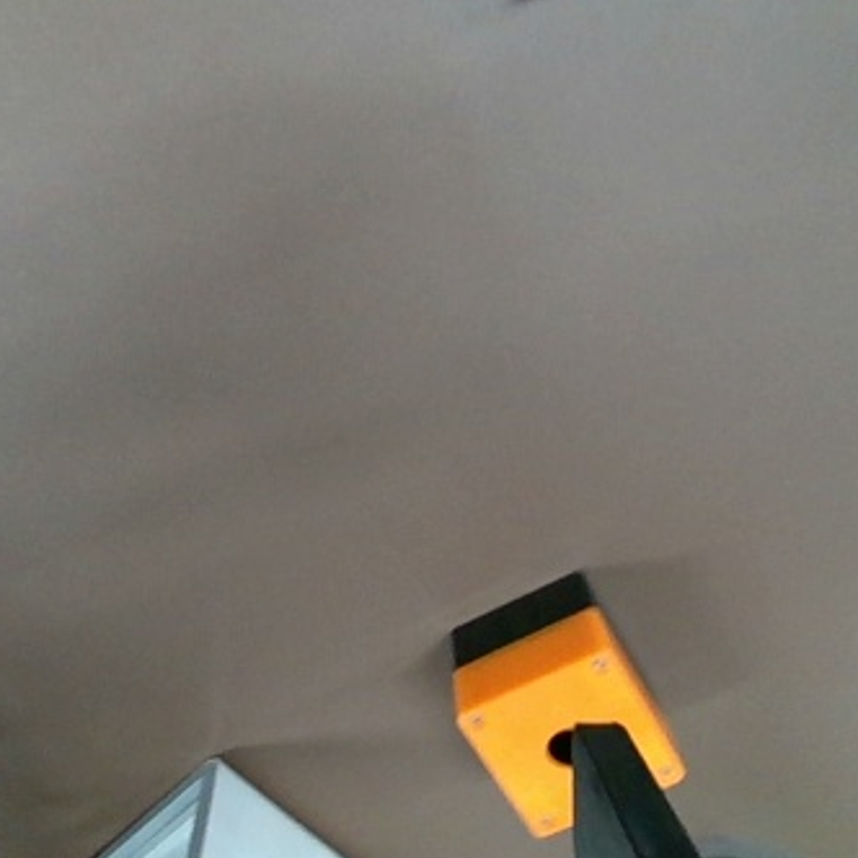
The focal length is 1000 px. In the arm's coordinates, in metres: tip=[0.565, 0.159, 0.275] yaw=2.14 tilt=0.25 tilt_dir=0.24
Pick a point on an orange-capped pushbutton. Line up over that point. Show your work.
Orange-capped pushbutton: at (541, 668)
Spot straight below the gripper: (364, 298)
Error right in the image ~ 0.077 m
Error up in the image ~ -0.145 m
Image right, in the arm's axes = (cos(yaw), sin(yaw)) = (cos(2.14), sin(2.14)) = (-0.539, 0.842)
Image up, in the arm's axes = (-sin(yaw), cos(yaw)) = (-0.842, -0.539)
Move = error right * image right + error up * image up = 0.077 * (-0.539, 0.842) + (-0.145) * (-0.842, -0.539) = (0.081, 0.143) m
Target = tip + move = (0.565, 0.159) + (0.081, 0.143) = (0.646, 0.302) m
Distance to move = sqrt(0.081**2 + 0.143**2) = 0.164 m
Lined up before moving (within 0.02 m)? 0.164 >= 0.02, so no
